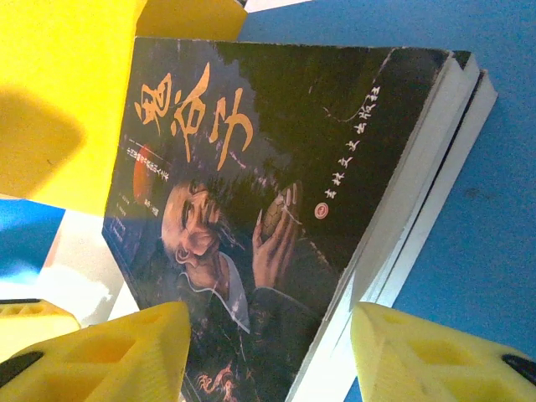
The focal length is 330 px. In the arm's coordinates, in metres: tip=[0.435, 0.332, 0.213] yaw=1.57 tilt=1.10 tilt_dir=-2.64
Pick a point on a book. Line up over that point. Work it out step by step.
Book: at (270, 161)
Where the gripper would land: (278, 319)
Error right in the image ~ 0.002 m
Error up in the image ~ 0.050 m
Image right, in the arm's axes = (cos(yaw), sin(yaw)) = (cos(1.57), sin(1.57)) = (0.001, 1.000)
Image up, in the arm's axes = (-sin(yaw), cos(yaw)) = (-1.000, 0.001)
Move = error right * image right + error up * image up = 0.002 * (0.001, 1.000) + 0.050 * (-1.000, 0.001) = (-0.050, 0.002) m
New position = tip + move = (0.435, 0.332) + (-0.050, 0.002) = (0.385, 0.334) m
Length of the move = sqrt((-0.050)**2 + 0.002**2) = 0.050 m
Already lined up (within 0.02 m)? 0.050 >= 0.02, so no
